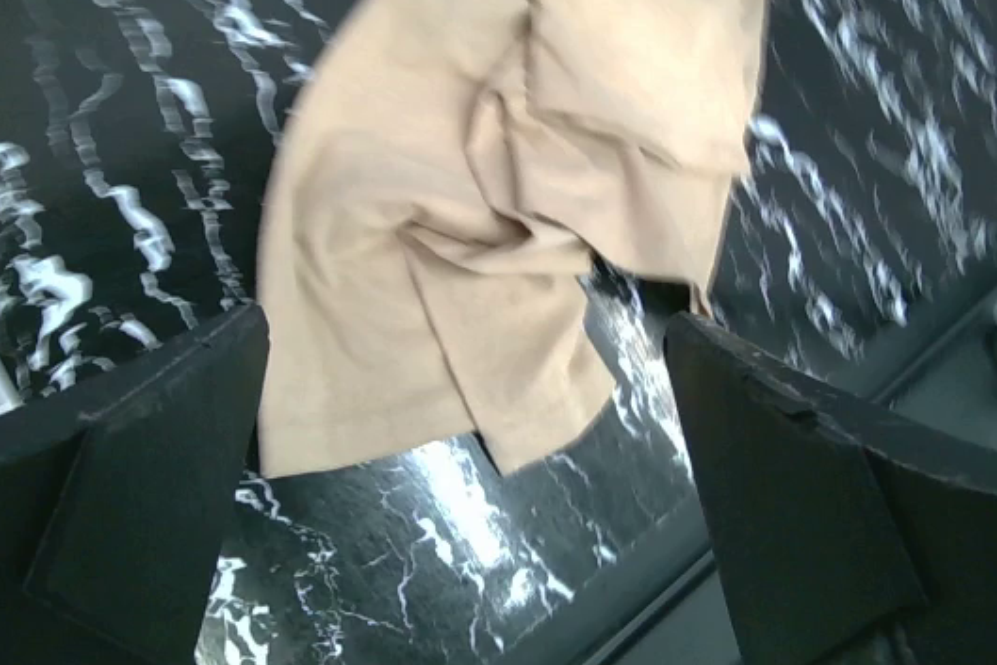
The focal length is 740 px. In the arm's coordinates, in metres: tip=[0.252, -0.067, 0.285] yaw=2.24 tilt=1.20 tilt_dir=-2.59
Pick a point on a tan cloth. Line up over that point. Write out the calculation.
Tan cloth: pixel (534, 102)
Going straight down, the gripper lands at: (326, 422)
Offset right in the image ≈ 0.118 m
Offset up in the image ≈ 0.205 m
Image right, in the arm's axes = (cos(yaw), sin(yaw)) = (cos(2.24), sin(2.24)) = (-0.620, 0.784)
Image up, in the arm's axes = (-sin(yaw), cos(yaw)) = (-0.784, -0.620)
Move = offset right × image right + offset up × image up = 0.118 × (-0.620, 0.784) + 0.205 × (-0.784, -0.620) = (-0.234, -0.035) m
New position = tip + move = (0.252, -0.067) + (-0.234, -0.035) = (0.018, -0.102) m
Distance to move = √((-0.234)² + (-0.035)²) = 0.237 m
Lined up before moving (within 0.02 m)? 0.237 ≥ 0.02, so no
